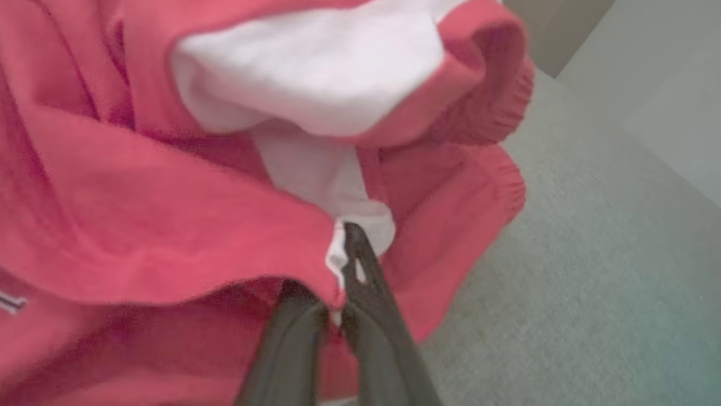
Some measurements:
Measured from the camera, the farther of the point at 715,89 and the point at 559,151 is the point at 715,89.
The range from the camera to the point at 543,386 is 16.4 centimeters.
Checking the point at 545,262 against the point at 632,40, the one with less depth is the point at 545,262.
